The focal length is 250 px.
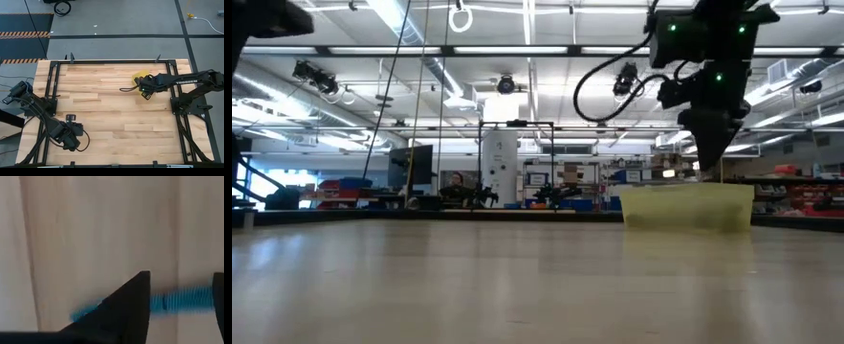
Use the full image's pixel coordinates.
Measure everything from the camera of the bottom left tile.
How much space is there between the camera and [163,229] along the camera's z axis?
203 millimetres

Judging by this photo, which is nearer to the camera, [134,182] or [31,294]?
[134,182]

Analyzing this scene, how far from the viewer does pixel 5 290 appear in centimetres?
26.9

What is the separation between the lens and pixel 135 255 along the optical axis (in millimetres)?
217

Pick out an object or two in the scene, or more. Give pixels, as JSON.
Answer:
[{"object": "teal cable", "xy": [179, 301]}]

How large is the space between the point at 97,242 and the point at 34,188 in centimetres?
7.0

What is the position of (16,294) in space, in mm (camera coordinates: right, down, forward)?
(-89, 32, 266)

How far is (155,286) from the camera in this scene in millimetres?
220

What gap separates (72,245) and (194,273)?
0.110 m

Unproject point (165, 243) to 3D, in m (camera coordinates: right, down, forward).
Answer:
(0.045, -0.014, 0.206)

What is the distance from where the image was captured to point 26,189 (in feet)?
0.754

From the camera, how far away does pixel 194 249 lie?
0.200 meters

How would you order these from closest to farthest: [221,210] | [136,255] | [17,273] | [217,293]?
[217,293], [221,210], [136,255], [17,273]

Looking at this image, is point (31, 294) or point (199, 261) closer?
point (199, 261)

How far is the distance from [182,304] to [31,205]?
158 millimetres

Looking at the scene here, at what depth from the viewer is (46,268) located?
248 mm

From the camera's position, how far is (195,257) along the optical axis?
202 millimetres

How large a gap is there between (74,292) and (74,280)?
1.2cm
